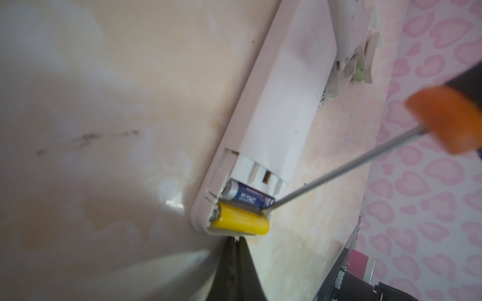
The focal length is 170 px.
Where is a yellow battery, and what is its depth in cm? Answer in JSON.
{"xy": [238, 220], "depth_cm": 7.9}
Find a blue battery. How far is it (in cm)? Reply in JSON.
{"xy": [236, 191], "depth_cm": 7.6}
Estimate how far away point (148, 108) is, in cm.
5.4
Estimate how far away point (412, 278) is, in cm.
52.3
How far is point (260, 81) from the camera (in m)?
0.076
